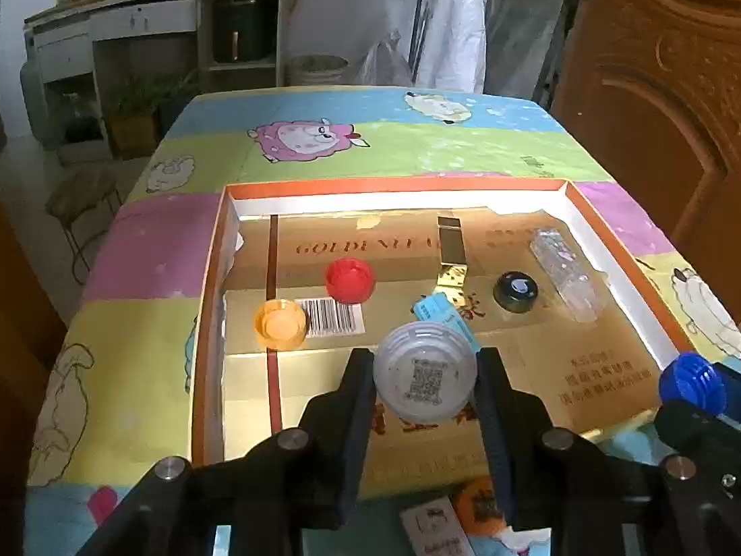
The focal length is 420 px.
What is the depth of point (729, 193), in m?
0.537
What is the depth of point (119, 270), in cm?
24.5
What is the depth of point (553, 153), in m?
0.493
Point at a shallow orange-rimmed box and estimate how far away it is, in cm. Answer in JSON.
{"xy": [253, 392], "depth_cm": 20.1}
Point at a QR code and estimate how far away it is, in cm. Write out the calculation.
Position in the image: (425, 382)
Edge pixels: (421, 402), (429, 360)
Apparent span = √((429 − 421)² + (402 − 360)²) = 43 px
Real span ≈ 1.3 cm
Distance from the camera = focal length × real span ÷ apparent span = 420 × 1.3 ÷ 43 = 12.7 cm
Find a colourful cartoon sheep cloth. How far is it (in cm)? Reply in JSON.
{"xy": [114, 413], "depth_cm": 17.0}
